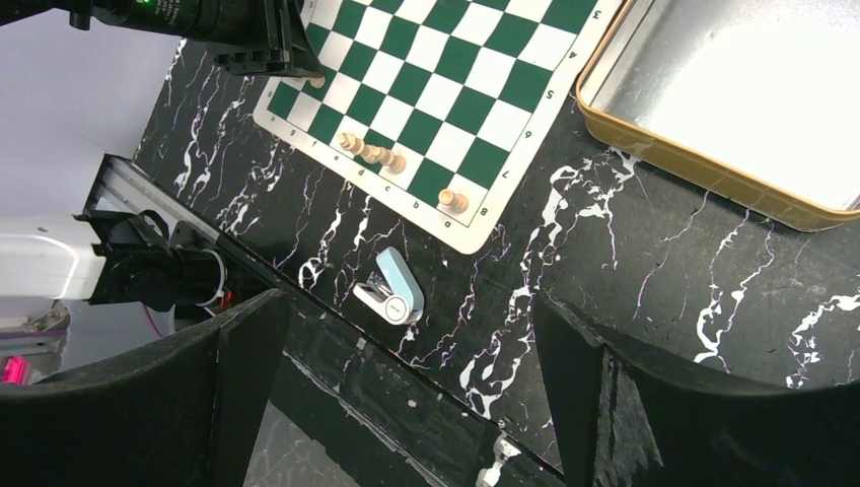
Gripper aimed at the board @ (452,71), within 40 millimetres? no
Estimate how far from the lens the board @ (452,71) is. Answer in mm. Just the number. 409
